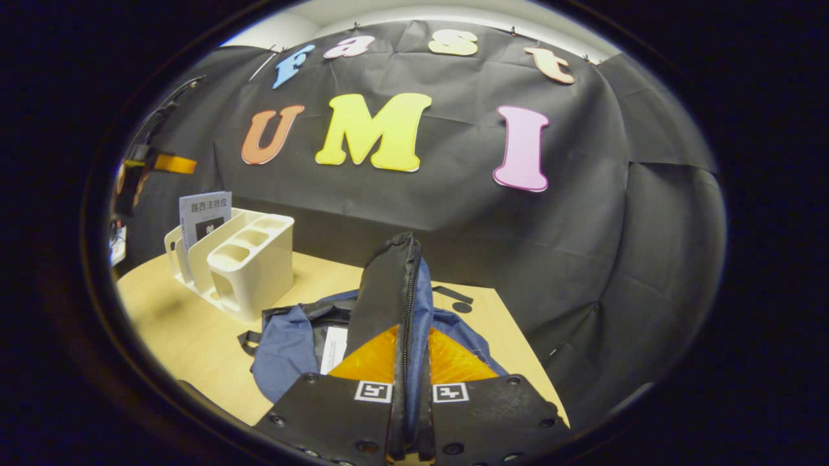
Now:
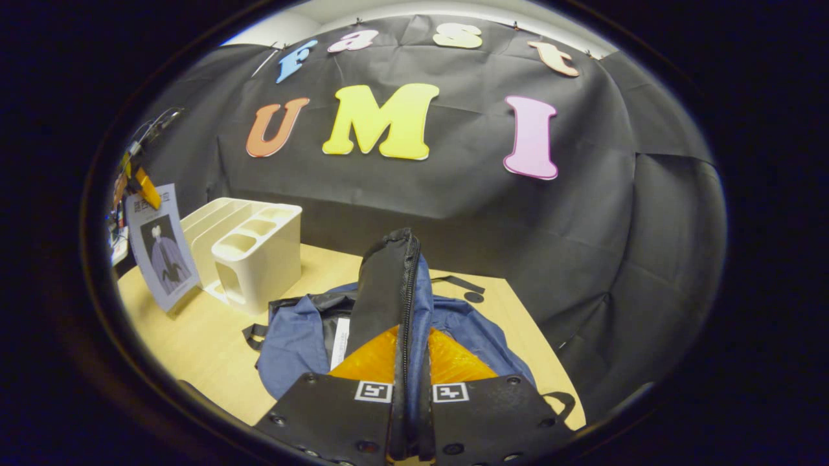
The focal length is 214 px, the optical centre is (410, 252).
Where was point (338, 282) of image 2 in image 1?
[328, 292]
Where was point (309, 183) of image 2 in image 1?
[302, 192]
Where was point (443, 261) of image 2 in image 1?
[434, 272]
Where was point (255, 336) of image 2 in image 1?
[250, 342]
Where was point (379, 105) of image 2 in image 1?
[372, 115]
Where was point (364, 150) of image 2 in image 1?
[356, 161]
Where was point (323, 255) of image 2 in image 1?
[315, 264]
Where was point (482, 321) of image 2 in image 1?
[468, 333]
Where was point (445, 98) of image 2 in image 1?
[437, 108]
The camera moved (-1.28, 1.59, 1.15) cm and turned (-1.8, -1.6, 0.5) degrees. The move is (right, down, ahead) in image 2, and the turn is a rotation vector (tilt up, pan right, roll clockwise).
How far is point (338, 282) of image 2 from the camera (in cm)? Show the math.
Match in image 1: (328, 292)
Lens distortion: too large to triangulate
Depth by eye ≈ 51.5 cm
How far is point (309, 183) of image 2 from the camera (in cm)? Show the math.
Match in image 1: (302, 192)
Lens distortion: too large to triangulate
Depth by eye ≈ 63.5 cm
